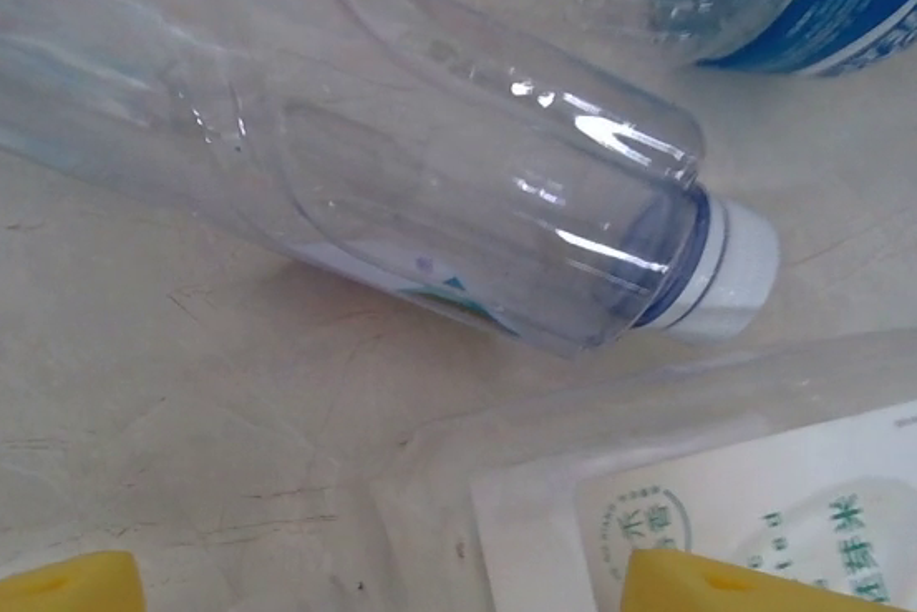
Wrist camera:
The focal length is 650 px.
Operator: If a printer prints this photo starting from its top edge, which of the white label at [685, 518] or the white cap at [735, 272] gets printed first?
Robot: the white cap
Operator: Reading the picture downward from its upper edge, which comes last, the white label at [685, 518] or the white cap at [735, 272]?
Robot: the white label
